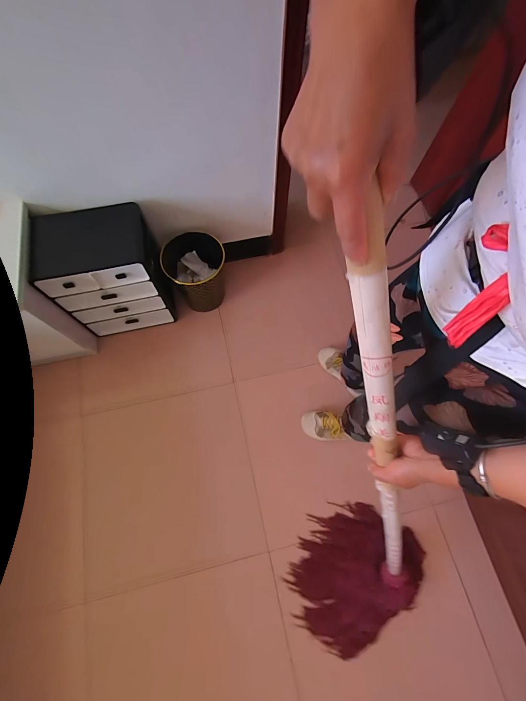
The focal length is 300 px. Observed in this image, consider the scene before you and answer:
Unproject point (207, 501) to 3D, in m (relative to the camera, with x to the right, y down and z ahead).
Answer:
(-0.208, 0.565, 1.117)

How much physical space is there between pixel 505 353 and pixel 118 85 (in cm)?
77.6

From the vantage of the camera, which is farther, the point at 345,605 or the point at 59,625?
the point at 59,625

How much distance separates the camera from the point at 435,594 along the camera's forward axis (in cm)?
116.3

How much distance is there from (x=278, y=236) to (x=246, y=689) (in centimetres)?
192.2

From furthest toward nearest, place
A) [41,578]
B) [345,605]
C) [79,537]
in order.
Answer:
[79,537]
[41,578]
[345,605]

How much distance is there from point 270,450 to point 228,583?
0.77 metres

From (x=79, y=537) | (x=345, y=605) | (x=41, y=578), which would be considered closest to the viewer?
(x=345, y=605)

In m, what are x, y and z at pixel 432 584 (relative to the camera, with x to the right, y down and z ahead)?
(0.660, 0.910, 1.162)

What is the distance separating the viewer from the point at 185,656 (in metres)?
1.24

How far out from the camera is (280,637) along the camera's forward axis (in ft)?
4.37

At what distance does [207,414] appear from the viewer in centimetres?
119.9

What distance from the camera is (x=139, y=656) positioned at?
118.7cm

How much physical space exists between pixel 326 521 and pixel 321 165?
1125mm

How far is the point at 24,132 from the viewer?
0.68 meters

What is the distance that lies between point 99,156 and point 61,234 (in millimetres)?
349

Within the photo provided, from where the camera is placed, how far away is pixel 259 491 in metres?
1.10

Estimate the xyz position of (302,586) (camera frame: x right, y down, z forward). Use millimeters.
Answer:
(128, 767, 970)

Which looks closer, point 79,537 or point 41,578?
point 41,578

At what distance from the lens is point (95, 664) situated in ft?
3.73

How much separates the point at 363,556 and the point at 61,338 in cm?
122.6

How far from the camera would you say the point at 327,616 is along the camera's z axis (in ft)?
3.08
